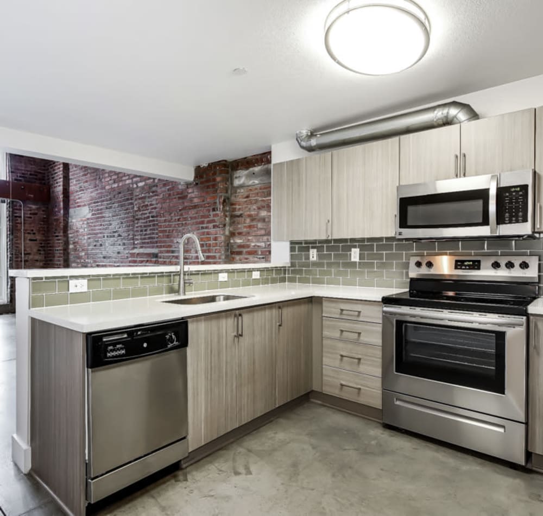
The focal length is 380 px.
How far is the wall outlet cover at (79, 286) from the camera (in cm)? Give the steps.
Edges: (68, 286), (87, 286)
True size: about 11.3 cm
Size in the image = 87 - 68 = 19 px
Distance from the camera = focal length * true size / size in the image = 380 * 11.3 / 19 = 226.0 cm
